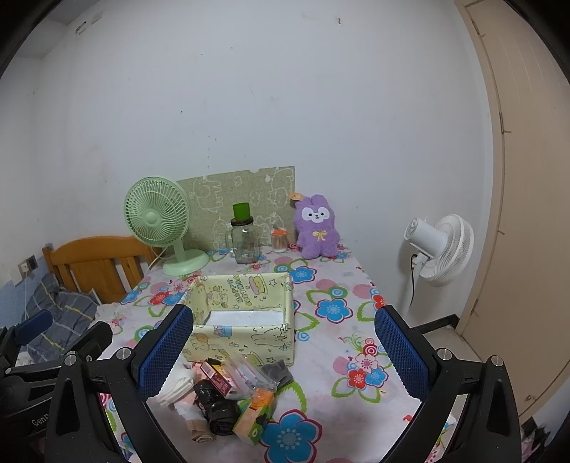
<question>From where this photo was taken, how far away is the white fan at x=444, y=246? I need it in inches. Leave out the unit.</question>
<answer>25.0</answer>
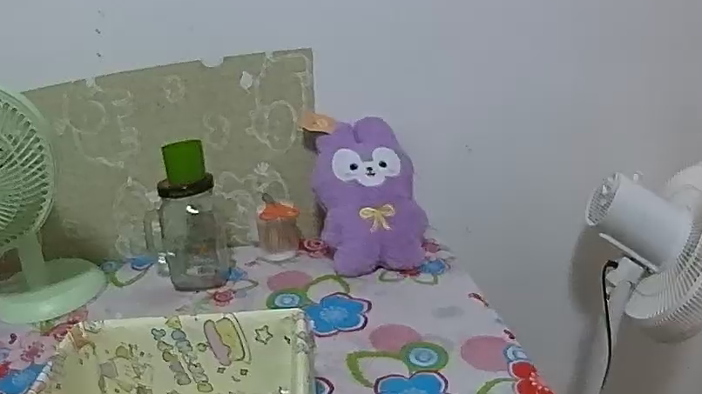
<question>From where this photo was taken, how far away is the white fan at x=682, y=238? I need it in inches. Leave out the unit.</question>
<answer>24.3</answer>
